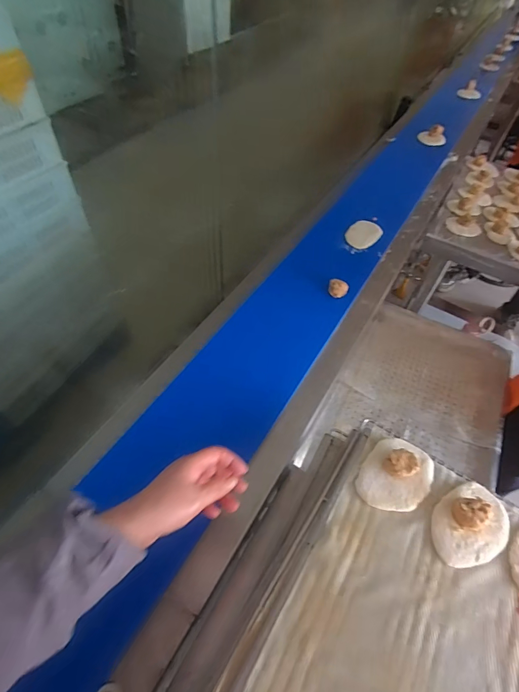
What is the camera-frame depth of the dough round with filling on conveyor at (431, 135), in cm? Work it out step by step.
Edges: (416, 138), (446, 138)
Actual size parallel to the image plane ≈ 10.9 cm
Apparent size = 446 - 416 = 30 px
Focal length ≈ 370 px
Depth = focal length · actual size / apparent size = 370 · 10.9 / 30 = 134.4 cm
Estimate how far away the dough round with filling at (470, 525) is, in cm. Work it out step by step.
Edges: (469, 481), (469, 568)
Actual size parallel to the image plane ≈ 11.1 cm
Apparent size = 568 - 481 = 87 px
Depth = focal length · actual size / apparent size = 370 · 11.1 / 87 = 47.2 cm
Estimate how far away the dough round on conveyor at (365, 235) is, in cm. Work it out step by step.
Edges: (344, 235), (382, 234)
Actual size parallel to the image plane ≈ 10.3 cm
Apparent size = √((382 - 344)² + (235 - 234)²) = 38 px
Depth = focal length · actual size / apparent size = 370 · 10.3 / 38 = 100.3 cm
